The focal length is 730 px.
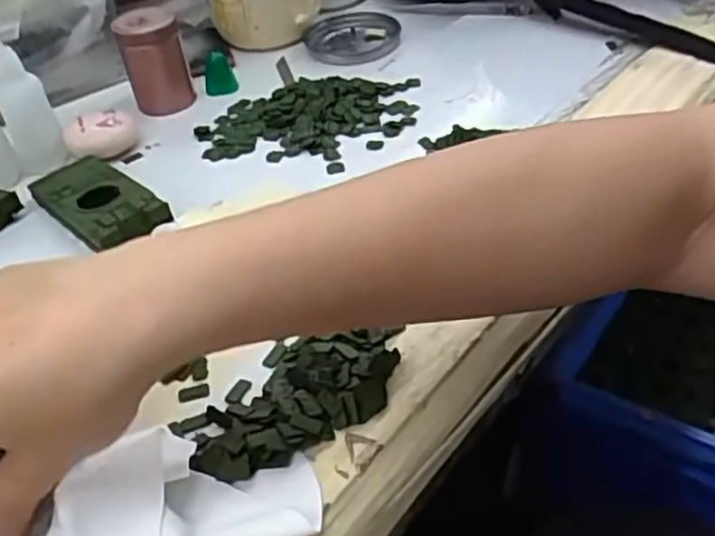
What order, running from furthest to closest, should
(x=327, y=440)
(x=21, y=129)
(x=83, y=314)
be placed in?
(x=21, y=129) > (x=327, y=440) > (x=83, y=314)

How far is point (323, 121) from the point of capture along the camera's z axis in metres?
0.499

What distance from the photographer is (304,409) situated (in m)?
0.316

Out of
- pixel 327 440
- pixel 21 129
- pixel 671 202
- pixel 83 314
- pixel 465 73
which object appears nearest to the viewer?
pixel 83 314

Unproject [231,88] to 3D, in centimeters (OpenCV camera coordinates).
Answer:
(-9.6, -13.7, 56.1)

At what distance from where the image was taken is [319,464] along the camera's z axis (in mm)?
302

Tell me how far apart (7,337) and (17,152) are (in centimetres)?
30.3

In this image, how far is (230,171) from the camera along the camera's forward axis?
488mm

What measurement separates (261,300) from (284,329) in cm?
1.6

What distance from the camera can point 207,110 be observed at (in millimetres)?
542

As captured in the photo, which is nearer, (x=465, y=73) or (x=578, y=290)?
(x=578, y=290)

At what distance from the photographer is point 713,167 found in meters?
0.264

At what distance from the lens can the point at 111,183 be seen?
445mm

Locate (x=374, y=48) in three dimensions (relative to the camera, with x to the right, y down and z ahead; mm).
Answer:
(14, -176, 586)

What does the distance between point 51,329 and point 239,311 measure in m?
0.058

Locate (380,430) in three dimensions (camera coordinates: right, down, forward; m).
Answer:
(0.010, 0.069, 0.309)

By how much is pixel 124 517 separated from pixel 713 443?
2.327ft

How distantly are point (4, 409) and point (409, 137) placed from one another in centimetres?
31.9

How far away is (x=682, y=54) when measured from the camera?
0.519 meters

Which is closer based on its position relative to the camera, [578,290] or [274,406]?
[578,290]

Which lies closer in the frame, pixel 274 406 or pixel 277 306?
pixel 277 306

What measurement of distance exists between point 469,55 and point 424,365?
0.339 metres

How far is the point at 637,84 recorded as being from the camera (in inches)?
19.25
